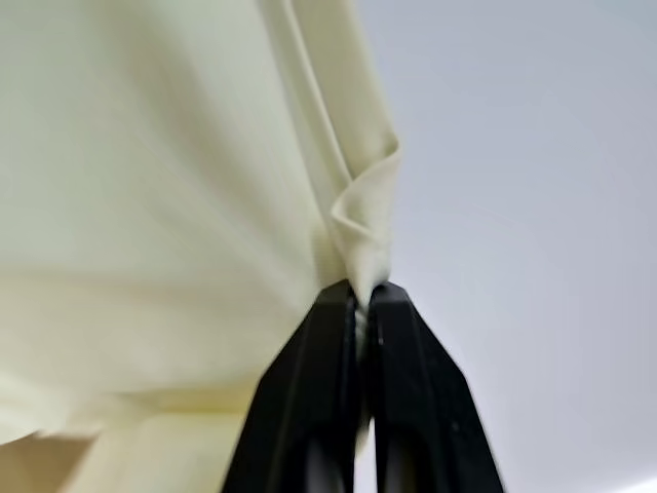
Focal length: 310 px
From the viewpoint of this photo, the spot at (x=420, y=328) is 3 in away.
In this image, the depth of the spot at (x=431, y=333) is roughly 3 in.
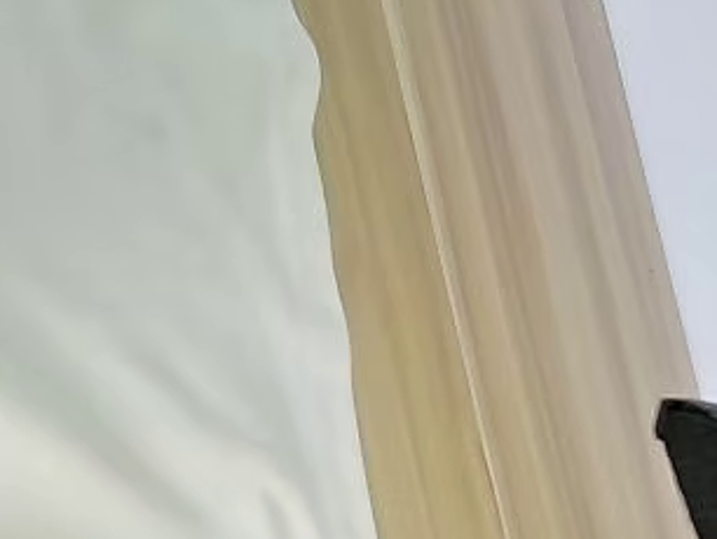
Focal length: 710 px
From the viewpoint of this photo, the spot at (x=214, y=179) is 9 in away.
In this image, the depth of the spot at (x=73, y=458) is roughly 6 in.
